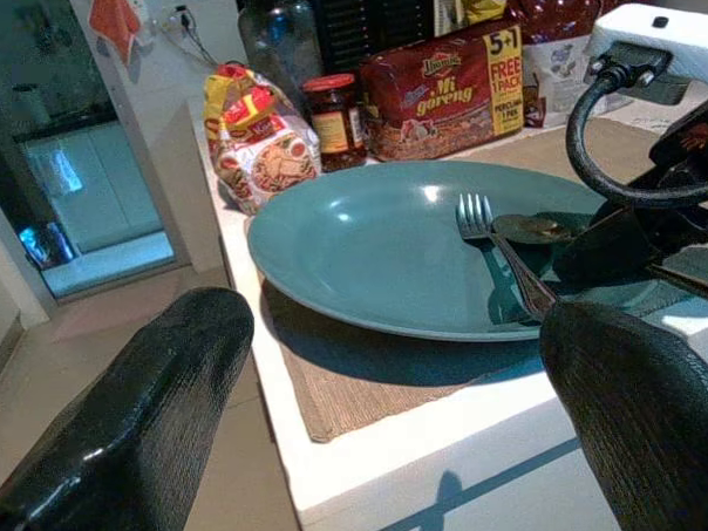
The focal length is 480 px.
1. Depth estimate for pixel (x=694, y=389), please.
Roughly 6.4cm from the viewpoint.
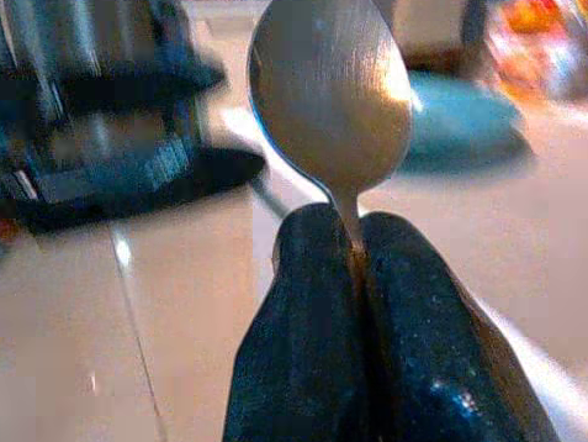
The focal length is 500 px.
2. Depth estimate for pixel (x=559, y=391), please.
Roughly 20.4cm from the viewpoint.
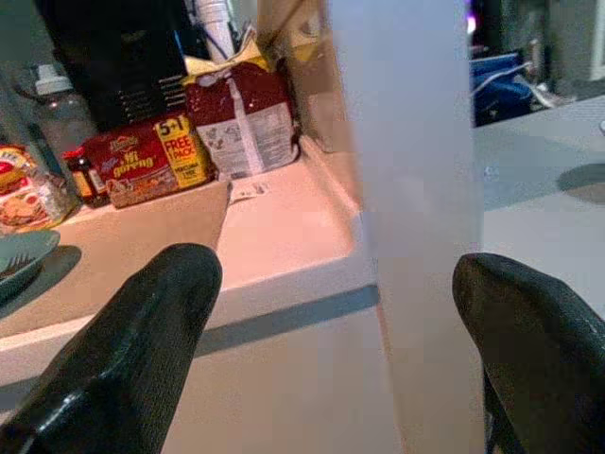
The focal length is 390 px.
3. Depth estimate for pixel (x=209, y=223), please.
Roughly 46.8cm from the viewpoint.
